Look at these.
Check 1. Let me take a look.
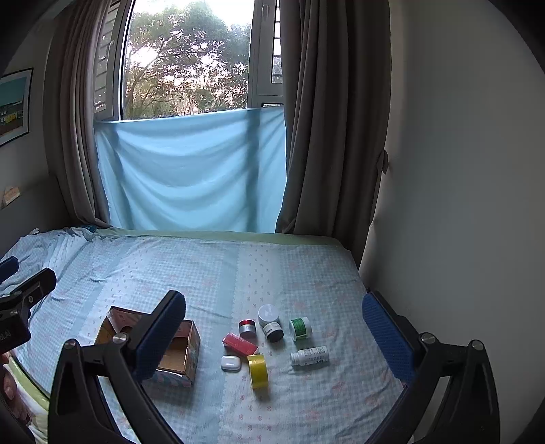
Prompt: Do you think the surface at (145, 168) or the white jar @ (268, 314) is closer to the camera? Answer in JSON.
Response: {"answer": "white jar @ (268, 314)"}

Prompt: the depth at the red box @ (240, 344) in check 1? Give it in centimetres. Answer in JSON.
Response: {"answer_cm": 52.3}

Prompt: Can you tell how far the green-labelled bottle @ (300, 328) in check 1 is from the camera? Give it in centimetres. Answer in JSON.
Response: {"answer_cm": 54.7}

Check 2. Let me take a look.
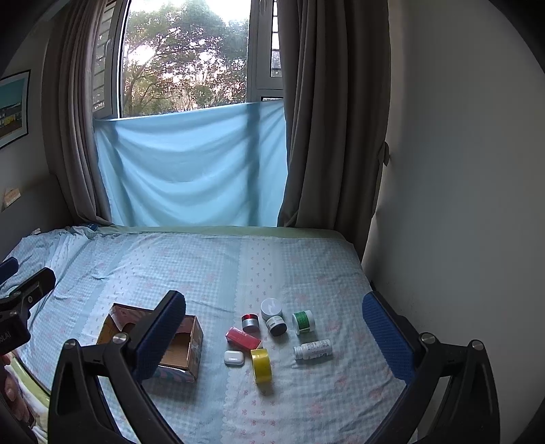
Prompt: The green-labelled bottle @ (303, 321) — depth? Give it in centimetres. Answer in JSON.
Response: {"answer_cm": 55.1}

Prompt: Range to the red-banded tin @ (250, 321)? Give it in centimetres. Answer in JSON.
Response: {"answer_cm": 56.9}

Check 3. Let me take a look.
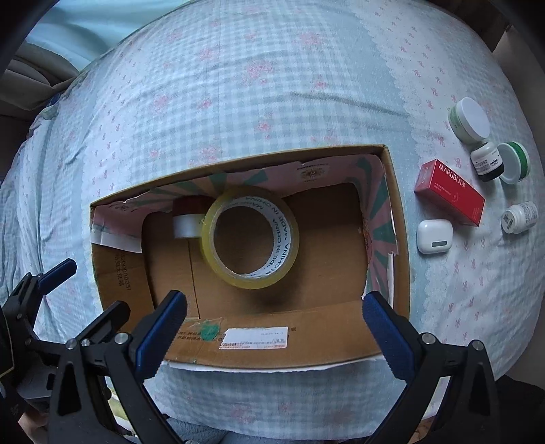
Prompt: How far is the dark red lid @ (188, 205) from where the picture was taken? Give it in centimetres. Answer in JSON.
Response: {"answer_cm": 21.2}

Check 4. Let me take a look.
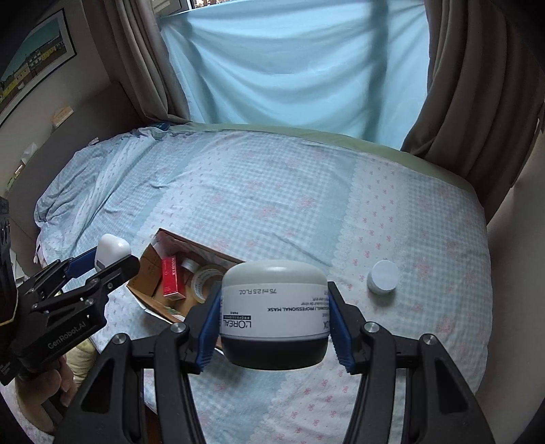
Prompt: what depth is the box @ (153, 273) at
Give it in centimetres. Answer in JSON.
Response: {"answer_cm": 45.4}

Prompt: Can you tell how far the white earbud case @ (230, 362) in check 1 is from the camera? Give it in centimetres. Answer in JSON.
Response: {"answer_cm": 49.3}

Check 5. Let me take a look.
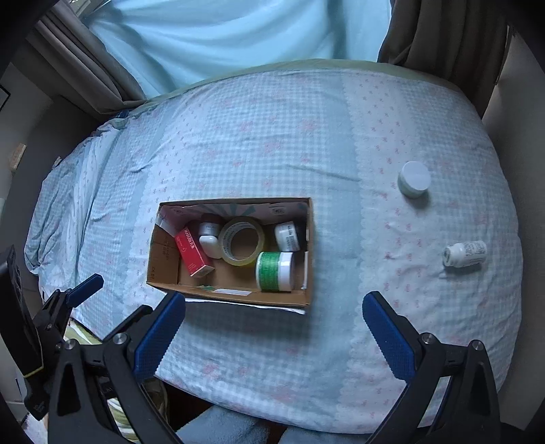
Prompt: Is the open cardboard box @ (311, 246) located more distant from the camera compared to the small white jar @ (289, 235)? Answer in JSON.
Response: {"answer": false}

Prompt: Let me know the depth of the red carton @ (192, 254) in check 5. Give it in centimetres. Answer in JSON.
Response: {"answer_cm": 39.5}

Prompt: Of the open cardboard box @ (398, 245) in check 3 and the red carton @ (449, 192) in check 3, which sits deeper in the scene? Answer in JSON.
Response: {"answer": "red carton"}

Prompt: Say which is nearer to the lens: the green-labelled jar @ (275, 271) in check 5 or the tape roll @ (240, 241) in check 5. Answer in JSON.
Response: {"answer": "green-labelled jar"}

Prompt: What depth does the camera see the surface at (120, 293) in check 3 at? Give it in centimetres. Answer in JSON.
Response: {"answer_cm": 20.1}

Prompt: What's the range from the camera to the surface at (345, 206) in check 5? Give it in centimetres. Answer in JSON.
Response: {"answer_cm": 39.0}

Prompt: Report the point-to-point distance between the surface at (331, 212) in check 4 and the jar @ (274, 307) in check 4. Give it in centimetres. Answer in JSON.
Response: {"answer_cm": 47.2}

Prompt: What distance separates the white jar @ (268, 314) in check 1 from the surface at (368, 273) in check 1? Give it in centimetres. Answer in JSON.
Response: {"answer_cm": 64.8}

